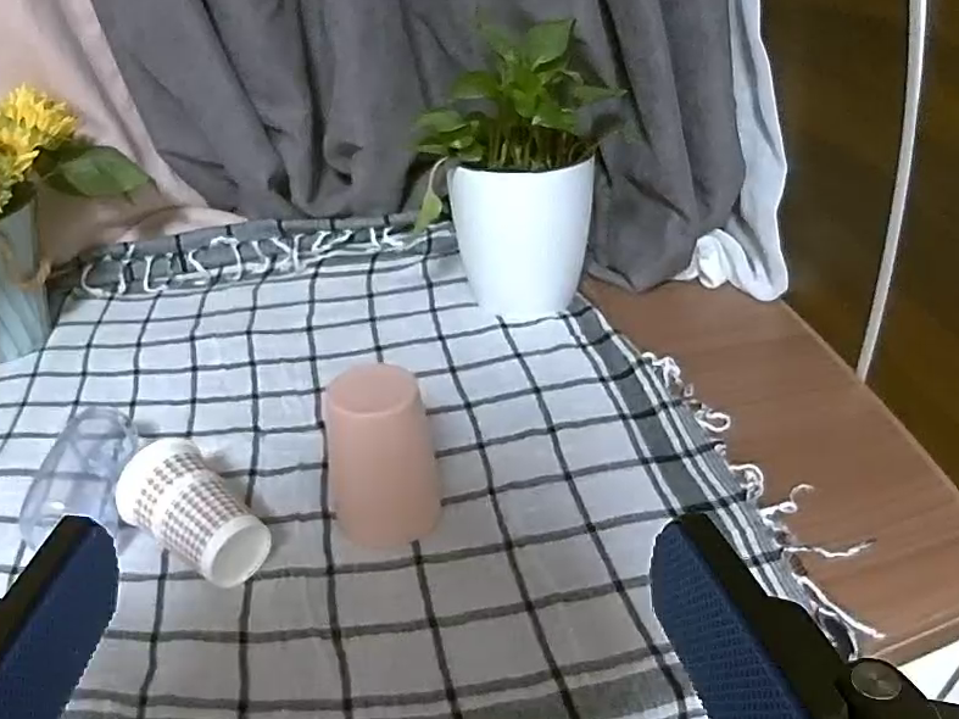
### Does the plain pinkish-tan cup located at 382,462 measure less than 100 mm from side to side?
Yes.

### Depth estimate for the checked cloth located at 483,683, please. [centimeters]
38.6

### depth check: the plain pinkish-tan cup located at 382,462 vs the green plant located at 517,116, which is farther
green plant

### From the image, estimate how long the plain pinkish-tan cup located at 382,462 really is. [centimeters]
12.3

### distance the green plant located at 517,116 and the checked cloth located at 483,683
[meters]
0.474

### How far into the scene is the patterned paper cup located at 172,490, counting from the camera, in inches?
18.5

